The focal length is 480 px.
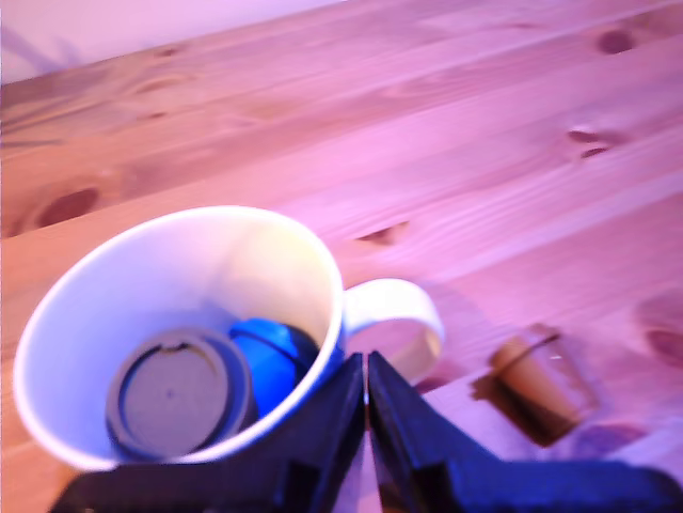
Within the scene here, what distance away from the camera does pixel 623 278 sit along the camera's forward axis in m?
0.22

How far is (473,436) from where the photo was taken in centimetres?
17.5

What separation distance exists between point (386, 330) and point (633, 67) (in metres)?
0.28

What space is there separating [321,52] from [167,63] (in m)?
0.14

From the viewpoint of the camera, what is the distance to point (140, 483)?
55 mm

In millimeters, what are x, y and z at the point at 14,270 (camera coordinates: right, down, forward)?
(-178, 6, 260)

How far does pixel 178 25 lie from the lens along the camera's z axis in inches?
17.64

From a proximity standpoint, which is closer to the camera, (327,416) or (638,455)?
(327,416)

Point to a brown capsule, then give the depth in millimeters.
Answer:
[539,385], 167 millimeters

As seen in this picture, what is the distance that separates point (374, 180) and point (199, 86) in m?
0.19

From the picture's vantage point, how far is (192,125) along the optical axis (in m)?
0.35

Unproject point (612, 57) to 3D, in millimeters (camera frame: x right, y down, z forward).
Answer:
(197, -150, 357)

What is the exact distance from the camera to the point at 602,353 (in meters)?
0.19

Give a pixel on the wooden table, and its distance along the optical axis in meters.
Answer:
(480, 139), 0.302 meters

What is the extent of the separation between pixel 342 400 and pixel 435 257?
0.488ft

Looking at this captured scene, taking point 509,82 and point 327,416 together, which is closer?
point 327,416

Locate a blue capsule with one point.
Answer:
(267, 357)

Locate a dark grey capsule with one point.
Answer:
[176,390]

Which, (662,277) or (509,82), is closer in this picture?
(662,277)

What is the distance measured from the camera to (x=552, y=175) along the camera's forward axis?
0.27 meters

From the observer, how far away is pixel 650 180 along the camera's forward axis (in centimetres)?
26.1

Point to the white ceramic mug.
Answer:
(96, 310)
